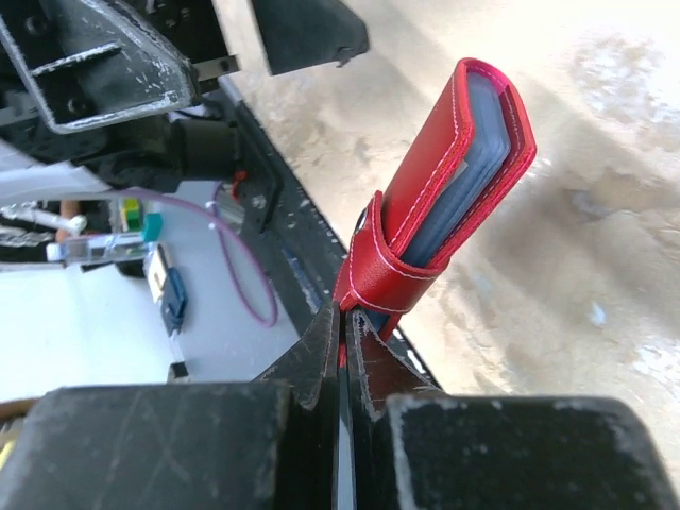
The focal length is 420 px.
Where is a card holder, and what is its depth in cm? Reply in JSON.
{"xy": [436, 202], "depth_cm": 10.7}
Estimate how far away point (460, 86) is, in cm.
10.4
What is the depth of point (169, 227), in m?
0.725
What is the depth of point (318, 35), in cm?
20.2
